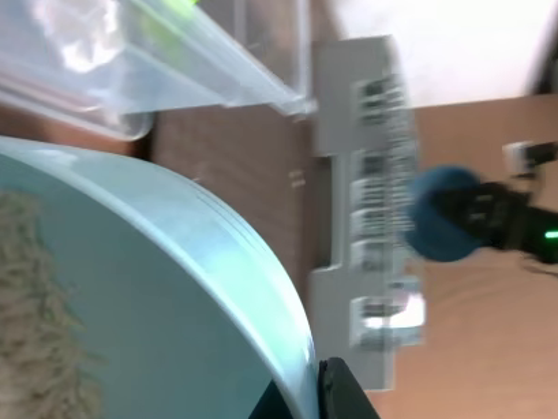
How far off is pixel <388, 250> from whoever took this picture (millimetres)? 544
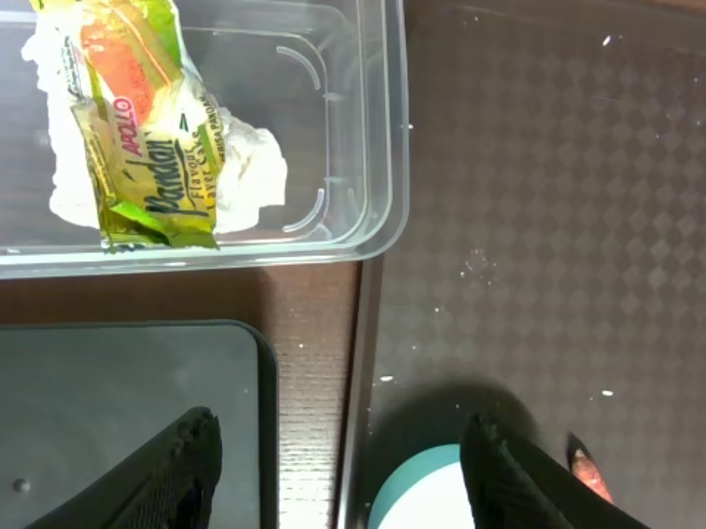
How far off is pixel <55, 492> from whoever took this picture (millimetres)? 251
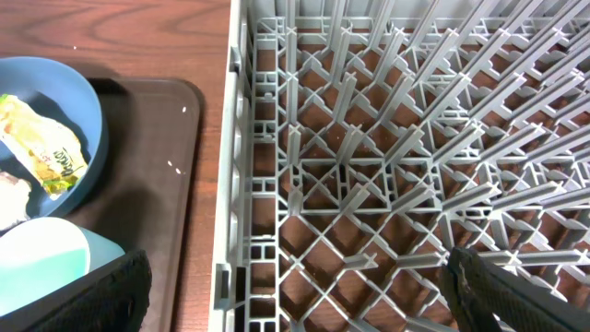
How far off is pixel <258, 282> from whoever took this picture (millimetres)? 286
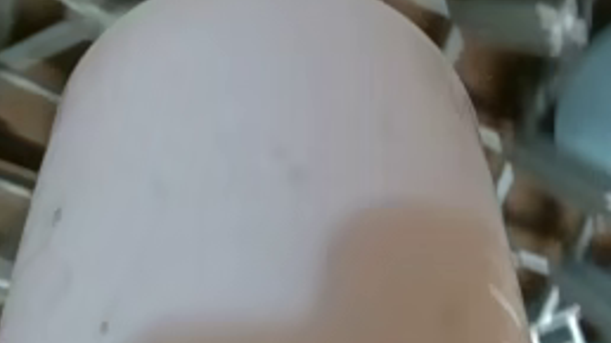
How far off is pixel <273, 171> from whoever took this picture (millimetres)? 80
